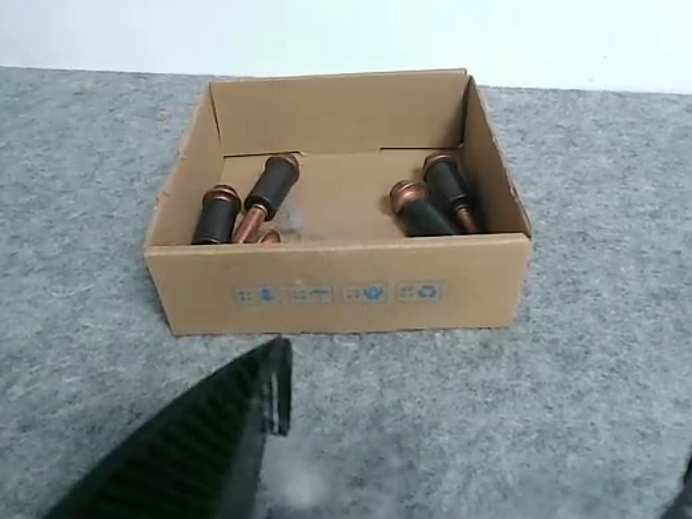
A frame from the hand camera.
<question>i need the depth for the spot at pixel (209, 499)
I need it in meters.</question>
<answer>Depth: 0.086 m.</answer>
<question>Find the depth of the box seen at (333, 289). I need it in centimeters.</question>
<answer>Its depth is about 24.8 cm.</answer>
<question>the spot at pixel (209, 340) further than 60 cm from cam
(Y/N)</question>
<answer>N.</answer>
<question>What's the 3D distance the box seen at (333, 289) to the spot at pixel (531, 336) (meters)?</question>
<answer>Around 0.090 m, point to point.</answer>
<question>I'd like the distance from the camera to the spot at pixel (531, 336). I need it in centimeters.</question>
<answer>Around 26.3 cm.</answer>
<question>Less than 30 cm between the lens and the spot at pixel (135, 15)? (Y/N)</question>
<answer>N.</answer>
